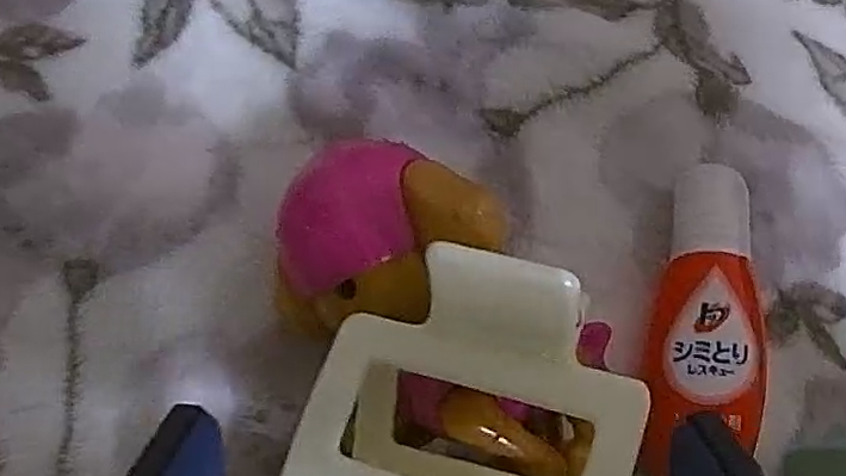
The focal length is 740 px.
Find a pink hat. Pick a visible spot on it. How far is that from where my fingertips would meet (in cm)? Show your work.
Where the fingertips would meet: pixel (437, 407), depth ≈ 13.1 cm
Pink hat: pixel (343, 209), depth ≈ 12.5 cm
Ahead = object depth - fingertip depth = 12.5 - 13.1 = -0.6 cm
Right of the fingertips ≈ -1.6 cm
Down from the fingertips ≈ -3.6 cm
Total distance = √(ahead² + right² + down²) = √((-0.6)² + (-1.6)² + (-3.6)²) = 4.0 cm
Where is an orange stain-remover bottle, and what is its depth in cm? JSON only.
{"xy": [708, 316], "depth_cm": 15.1}
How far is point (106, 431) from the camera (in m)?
0.14
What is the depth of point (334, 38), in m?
0.17
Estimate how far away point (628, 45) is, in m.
0.18
